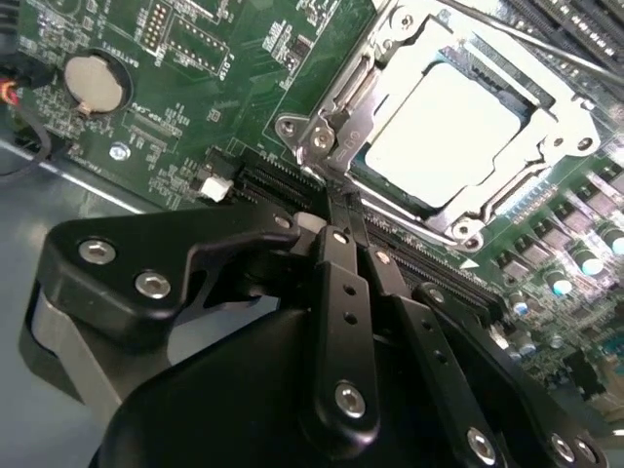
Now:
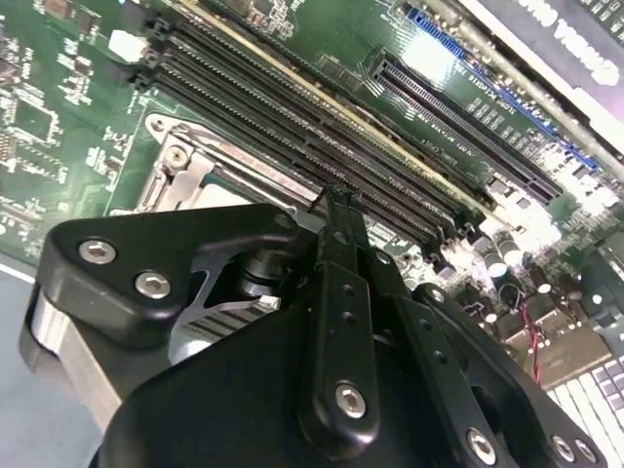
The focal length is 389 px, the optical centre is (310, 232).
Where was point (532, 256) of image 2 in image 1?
out of view
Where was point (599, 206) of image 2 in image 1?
out of view
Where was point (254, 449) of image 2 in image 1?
on the gripper
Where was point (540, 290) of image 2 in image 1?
out of view
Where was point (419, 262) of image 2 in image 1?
out of view
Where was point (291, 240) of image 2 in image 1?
on the gripper
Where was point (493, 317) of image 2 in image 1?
out of view
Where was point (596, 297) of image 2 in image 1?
out of view
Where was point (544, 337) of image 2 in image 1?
out of view
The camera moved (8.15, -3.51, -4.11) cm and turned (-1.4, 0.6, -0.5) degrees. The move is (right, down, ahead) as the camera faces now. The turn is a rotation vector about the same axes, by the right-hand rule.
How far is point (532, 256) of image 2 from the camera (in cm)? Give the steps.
In image 1: out of view, so can't triangulate
Estimated depth: about 18.1 cm
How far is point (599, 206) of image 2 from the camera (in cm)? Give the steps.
In image 1: out of view, so can't triangulate
Estimated depth: about 16.3 cm
